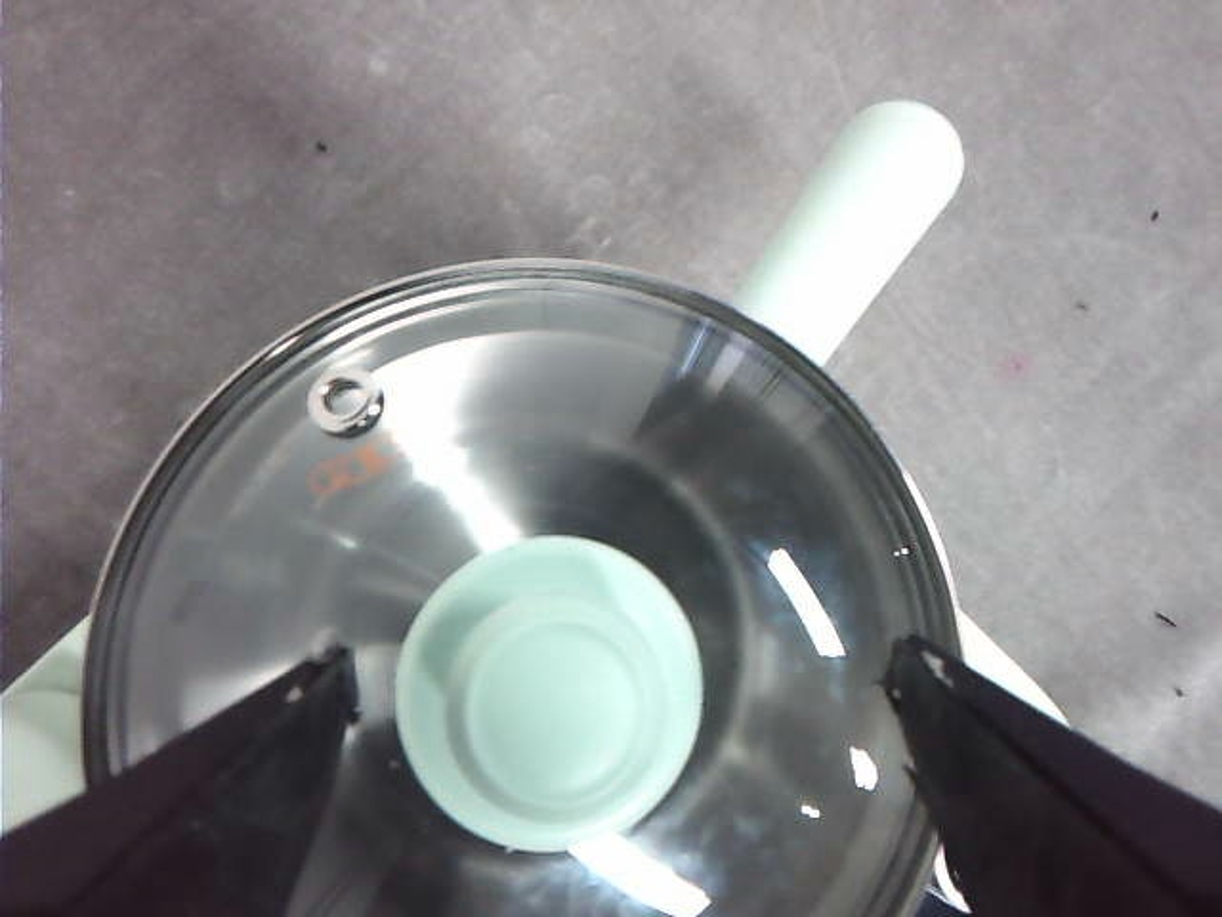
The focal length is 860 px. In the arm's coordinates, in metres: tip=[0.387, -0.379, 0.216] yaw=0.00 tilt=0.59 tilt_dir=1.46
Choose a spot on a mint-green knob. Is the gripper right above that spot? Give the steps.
Mint-green knob: at (550, 694)
Where the gripper would land: (632, 667)
Gap right in the image ≈ -0.011 m
Gap up in the image ≈ -0.004 m
Image right, in the arm's axes = (cos(yaw), sin(yaw)) = (cos(0.00), sin(0.00)) = (1.000, 0.000)
Image up, in the arm's axes = (-sin(yaw), cos(yaw)) = (0.000, 1.000)
Move = gap right × image right + gap up × image up = -0.011 × (1.000, 0.000) + (-0.004) × (0.000, 1.000) = (-0.011, -0.004) m
Goal = tip + move = (0.387, -0.379) + (-0.011, -0.004) = (0.376, -0.383) m
Length of the move = √((-0.011)² + (-0.004)²) = 0.012 m
Lined up (within 0.02 m)? 0.012 < 0.02, so yes
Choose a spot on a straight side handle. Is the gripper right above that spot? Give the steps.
Straight side handle: at (850, 230)
Where the gripper would land: (632, 667)
Gap right in the image ≈ 0.056 m
Gap up in the image ≈ 0.099 m
Image right, in the arm's axes = (cos(yaw), sin(yaw)) = (cos(0.00), sin(0.00)) = (1.000, 0.000)
Image up, in the arm's axes = (-sin(yaw), cos(yaw)) = (0.000, 1.000)
Move = gap right × image right + gap up × image up = 0.056 × (1.000, 0.000) + 0.099 × (0.000, 1.000) = (0.056, 0.099) m
Goal = tip + move = (0.387, -0.379) + (0.056, 0.099) = (0.443, -0.280) m
Length of the move = √(0.056² + 0.099²) = 0.114 m
Lined up (within 0.02 m)? 0.114 ≥ 0.02, so no
